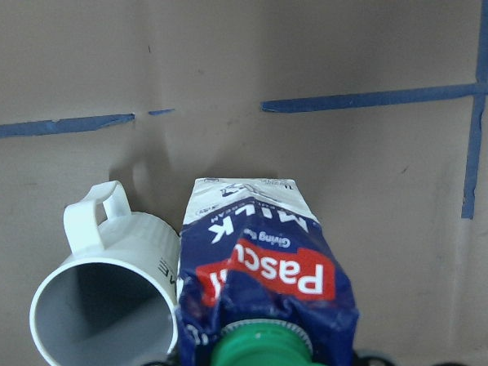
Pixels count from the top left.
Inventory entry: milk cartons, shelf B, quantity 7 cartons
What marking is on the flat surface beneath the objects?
Strips of blue tape
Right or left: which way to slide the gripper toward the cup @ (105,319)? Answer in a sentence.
The side of the gripper that the cup @ (105,319) is on is the left.
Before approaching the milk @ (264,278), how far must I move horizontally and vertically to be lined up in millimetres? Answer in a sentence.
Aiming the tool tip at the milk @ (264,278) without moving forward requires 1 mm to the right and 33 mm up.
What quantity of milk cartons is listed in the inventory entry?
The entry lists 7 cartons.
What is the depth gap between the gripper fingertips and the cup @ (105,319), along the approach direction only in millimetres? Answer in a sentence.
The forward offset of the cup @ (105,319) from the gripper's fingertips along the gripper's pointing direction is 97 mm.
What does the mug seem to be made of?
The mug seems to be made of glazed ceramic.
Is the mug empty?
Yes, the mug looks empty.
